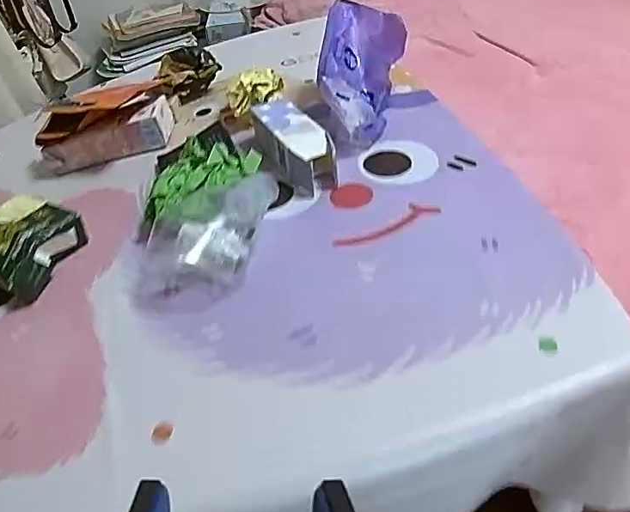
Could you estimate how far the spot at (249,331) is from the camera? 32.6cm.
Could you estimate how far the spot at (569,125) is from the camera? 69.2cm.
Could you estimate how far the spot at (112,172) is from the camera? 50.4cm.
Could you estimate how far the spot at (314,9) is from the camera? 116.1cm.
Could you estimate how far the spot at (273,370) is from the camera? 30.1cm.
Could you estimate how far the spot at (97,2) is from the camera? 133.0cm.
